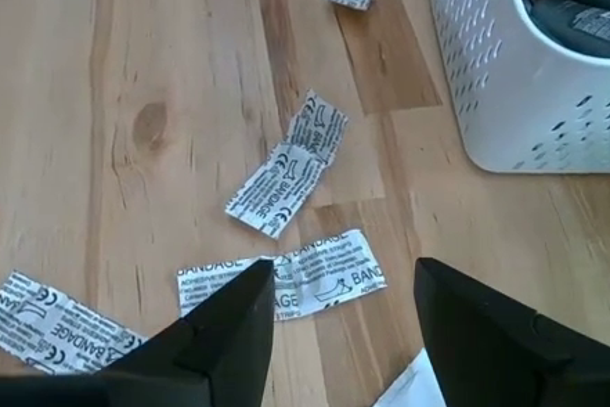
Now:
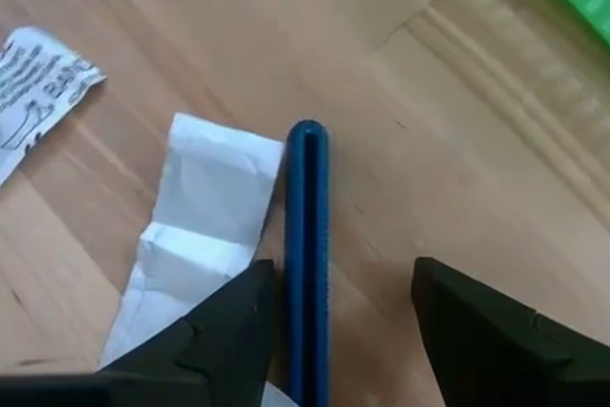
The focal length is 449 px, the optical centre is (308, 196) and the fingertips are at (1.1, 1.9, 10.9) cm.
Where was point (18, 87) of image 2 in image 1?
[338, 265]
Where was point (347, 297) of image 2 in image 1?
out of view
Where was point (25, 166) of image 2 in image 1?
[318, 314]
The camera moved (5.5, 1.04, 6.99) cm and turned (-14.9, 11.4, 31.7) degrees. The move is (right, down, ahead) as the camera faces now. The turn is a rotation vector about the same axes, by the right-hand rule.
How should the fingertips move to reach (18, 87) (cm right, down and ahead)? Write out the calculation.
In image 1: (338, 265)
Lens distortion: small
Corrected for the turn = (338, 265) rotated by (14.9, -11.4, -31.7) degrees = (252, 151)
Disparity in x = 252 − 18 = 234 px
Pixels from centre = 252 − 308 = -56 px
Depth = (focal length × move right − pixels from centre × move ahead) ÷ disparity = (449 × 5.5 − (-56) × 6.99) ÷ 234 = (2469.5 − (-391.44)) ÷ 234 = 2860.94 ÷ 234 = 12.2 cm
Right of the camera = (x − centre x) × depth ÷ focal length = (18 − 308) × 12.2 ÷ 449 = -7.9 cm
Down from the camera = (y − centre y) × depth ÷ focal length = (87 − 196) × 12.2 ÷ 449 = -3.0 cm
Offset = (right, down, depth) − fingertips = (-7.9, -3.0, 12.2) − (1.1, 1.9, 10.9) = (-9.0, -4.9, 1.3) cm
Between the fingers? no
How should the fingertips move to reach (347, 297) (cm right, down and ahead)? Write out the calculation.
In image 1: out of view, so can't triangulate
Depth by eye ≈ 11.1 cm
Right of the camera = (x − centre x) × depth ÷ focal length = (347 − 308) × 11.1 ÷ 449 = 1.0 cm
Down from the camera = (y − centre y) × depth ÷ focal length = (297 − 196) × 11.1 ÷ 449 = 2.5 cm
Offset = (right, down, depth) − fingertips = (1.0, 2.5, 11.1) − (1.1, 1.9, 10.9) = (-0.1, 0.6, 0.2) cm
Between the fingers? yes
